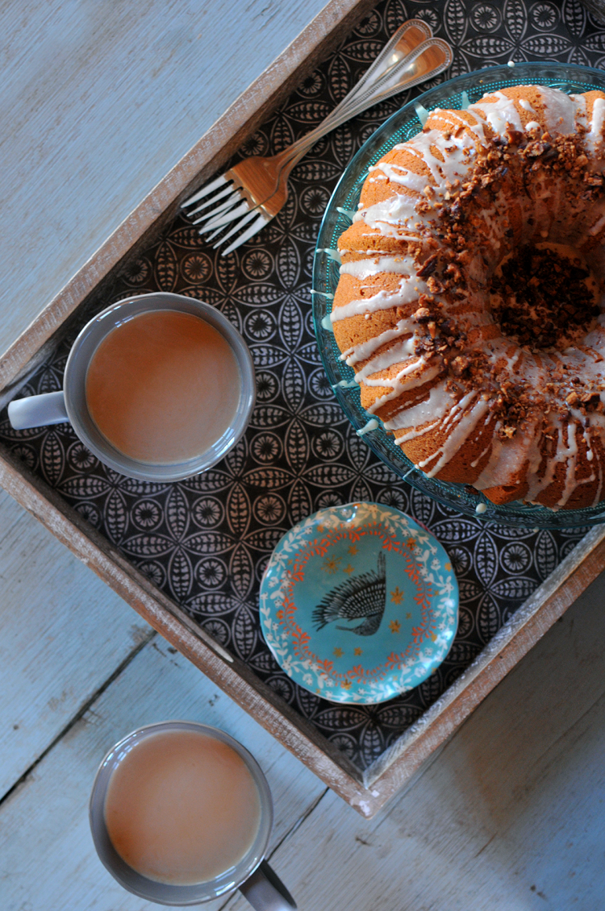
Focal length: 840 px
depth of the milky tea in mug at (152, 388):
45.8 cm
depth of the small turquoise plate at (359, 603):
48.5 cm
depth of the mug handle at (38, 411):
43.8 cm
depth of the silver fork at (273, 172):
46.9 cm
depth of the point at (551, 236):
43.5 cm
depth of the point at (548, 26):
47.6 cm
